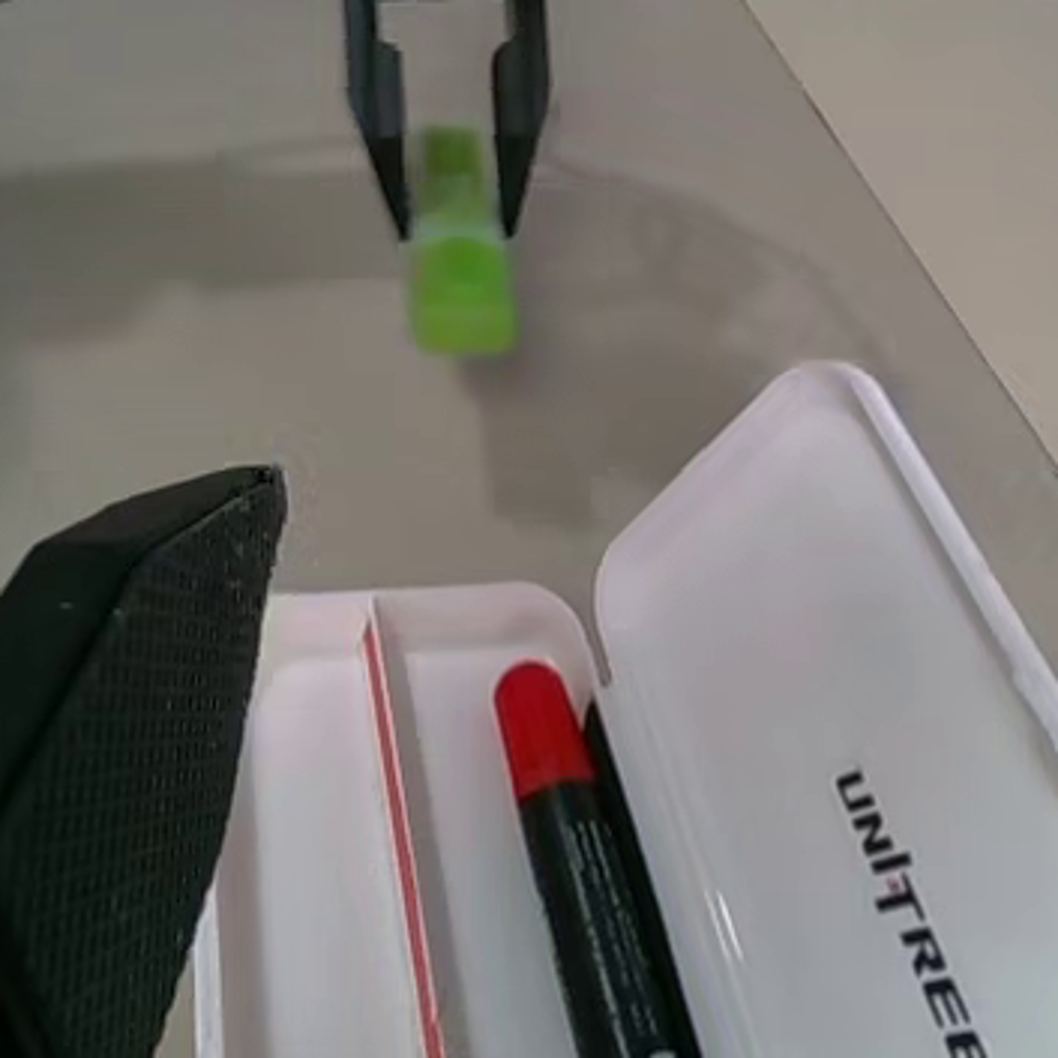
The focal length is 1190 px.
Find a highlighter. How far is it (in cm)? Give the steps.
Position in the image: (457, 274)
Edge pixels: (409, 241), (505, 241)
Apparent size = 505 − 409 = 96 px
Actual size ≈ 2.6 cm
Distance from the camera = focal length × actual size / apparent size = 1190 × 2.6 / 96 = 32.2 cm
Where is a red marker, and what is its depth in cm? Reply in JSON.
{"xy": [576, 873], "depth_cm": 24.6}
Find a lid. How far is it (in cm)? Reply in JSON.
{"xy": [909, 813], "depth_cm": 20.3}
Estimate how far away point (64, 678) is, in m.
0.063
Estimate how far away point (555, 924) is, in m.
0.242
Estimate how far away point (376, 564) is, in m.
0.297
